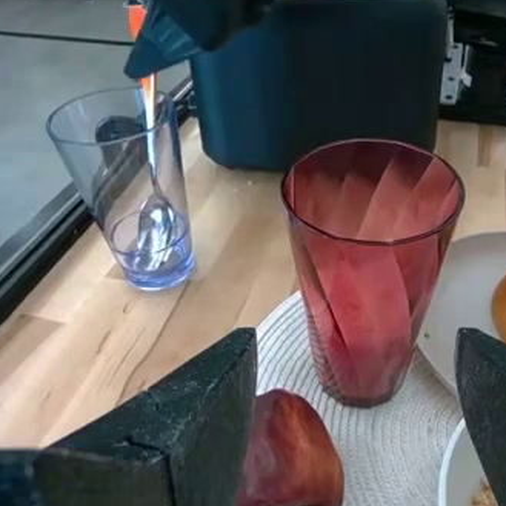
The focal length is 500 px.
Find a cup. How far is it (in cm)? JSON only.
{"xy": [374, 193], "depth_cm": 29.2}
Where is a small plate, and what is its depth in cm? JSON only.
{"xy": [486, 254], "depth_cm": 41.9}
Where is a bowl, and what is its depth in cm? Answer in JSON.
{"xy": [459, 480], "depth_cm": 24.1}
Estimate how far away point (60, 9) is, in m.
3.696
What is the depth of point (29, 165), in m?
2.188
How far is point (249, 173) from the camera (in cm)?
54.1
